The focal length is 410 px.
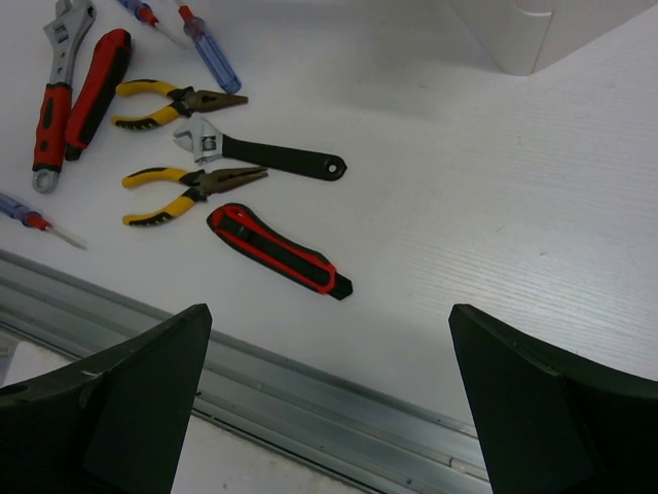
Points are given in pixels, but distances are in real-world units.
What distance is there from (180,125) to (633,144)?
1.386 feet

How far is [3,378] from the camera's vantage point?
434 millimetres

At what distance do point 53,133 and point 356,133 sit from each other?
356 mm

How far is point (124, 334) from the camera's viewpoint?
1.362 ft

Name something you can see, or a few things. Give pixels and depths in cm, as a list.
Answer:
- knife [281,251]: 36.6 cm

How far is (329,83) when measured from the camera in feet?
1.287

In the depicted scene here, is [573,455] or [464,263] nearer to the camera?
[573,455]

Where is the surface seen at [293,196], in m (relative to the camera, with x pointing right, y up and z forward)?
(-0.039, 0.051, 0.385)

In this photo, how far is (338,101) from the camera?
387mm

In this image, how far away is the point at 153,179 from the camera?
0.426 metres

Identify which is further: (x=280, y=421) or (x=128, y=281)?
(x=128, y=281)

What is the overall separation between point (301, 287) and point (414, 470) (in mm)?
179

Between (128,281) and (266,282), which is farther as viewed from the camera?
(128,281)

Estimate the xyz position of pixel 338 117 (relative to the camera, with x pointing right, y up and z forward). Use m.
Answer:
(0.004, 0.126, 0.385)

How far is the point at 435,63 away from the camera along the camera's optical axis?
36.8 centimetres

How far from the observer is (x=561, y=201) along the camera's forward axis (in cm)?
32.4

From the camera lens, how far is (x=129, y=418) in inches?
3.57

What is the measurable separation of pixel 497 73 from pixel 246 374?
35.2 cm
